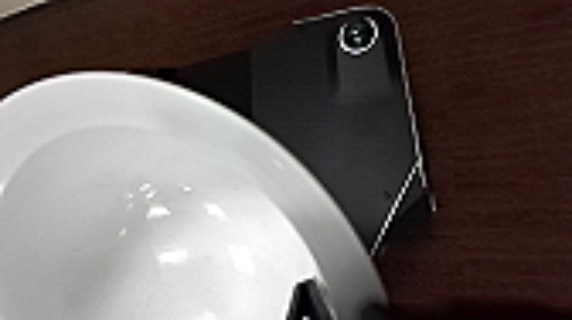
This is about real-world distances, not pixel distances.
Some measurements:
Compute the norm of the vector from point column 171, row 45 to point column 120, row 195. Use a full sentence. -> A straight line from point column 171, row 45 to point column 120, row 195 would be 72.7 centimeters long.
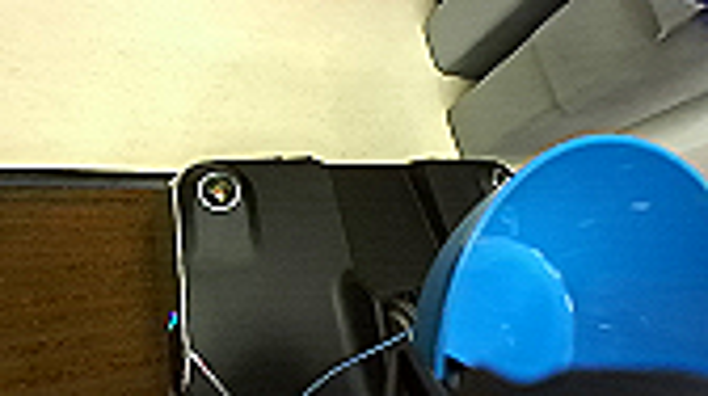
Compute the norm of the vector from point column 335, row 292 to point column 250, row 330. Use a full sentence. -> A straight line from point column 335, row 292 to point column 250, row 330 would be 11.6 centimeters long.
